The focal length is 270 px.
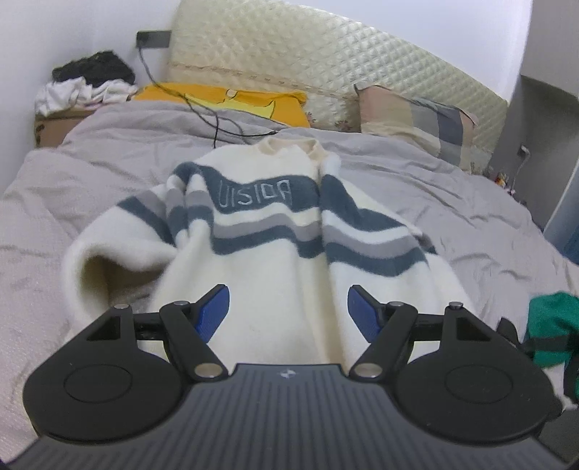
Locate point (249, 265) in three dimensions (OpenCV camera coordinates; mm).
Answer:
(-48, 43, 306)

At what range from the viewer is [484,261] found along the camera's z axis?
471mm

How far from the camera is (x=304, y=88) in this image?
3.515 feet

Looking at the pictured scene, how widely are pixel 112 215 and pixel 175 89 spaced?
0.760 meters

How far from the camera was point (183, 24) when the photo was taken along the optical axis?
84.4cm

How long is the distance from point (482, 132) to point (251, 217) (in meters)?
1.533

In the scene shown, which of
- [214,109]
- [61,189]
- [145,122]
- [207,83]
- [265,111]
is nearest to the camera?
[61,189]

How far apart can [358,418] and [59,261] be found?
0.364 m

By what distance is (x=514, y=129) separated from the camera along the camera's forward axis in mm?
1256

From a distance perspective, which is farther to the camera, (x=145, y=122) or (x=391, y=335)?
(x=145, y=122)

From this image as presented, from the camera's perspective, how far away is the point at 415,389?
5.0cm

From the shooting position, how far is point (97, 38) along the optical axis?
32.61 inches

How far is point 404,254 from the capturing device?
1.281ft

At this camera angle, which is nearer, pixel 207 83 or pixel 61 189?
pixel 61 189

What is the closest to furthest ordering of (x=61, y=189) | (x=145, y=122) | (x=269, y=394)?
1. (x=269, y=394)
2. (x=61, y=189)
3. (x=145, y=122)

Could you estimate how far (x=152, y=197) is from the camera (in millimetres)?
364

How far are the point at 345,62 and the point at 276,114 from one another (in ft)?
1.603

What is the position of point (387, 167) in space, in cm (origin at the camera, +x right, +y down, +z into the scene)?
(28.4, -18.0, 75.9)

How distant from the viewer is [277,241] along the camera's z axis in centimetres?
34.0

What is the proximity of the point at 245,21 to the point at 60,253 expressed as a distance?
1.095m

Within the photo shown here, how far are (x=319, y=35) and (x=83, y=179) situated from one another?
1061 millimetres

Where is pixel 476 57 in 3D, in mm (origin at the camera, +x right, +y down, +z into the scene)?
(1068, -988, 1059)
